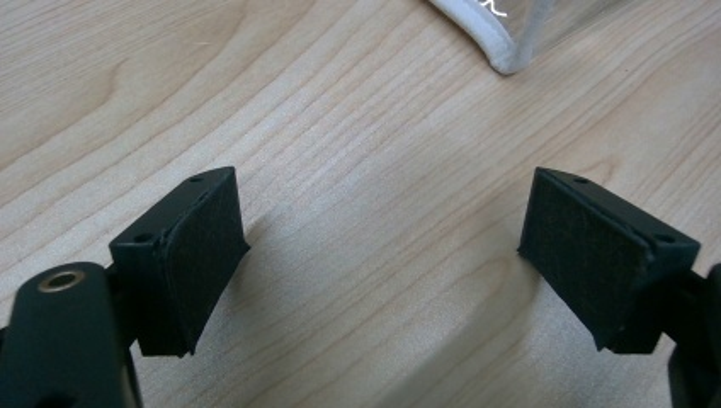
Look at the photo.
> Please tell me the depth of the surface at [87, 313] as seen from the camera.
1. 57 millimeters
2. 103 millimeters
1
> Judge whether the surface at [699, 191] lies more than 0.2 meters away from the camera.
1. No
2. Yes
1
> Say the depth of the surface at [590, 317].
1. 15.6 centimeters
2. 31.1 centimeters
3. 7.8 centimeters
3
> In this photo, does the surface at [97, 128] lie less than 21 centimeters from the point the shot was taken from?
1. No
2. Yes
2
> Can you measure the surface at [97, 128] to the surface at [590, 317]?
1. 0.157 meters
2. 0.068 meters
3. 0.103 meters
1
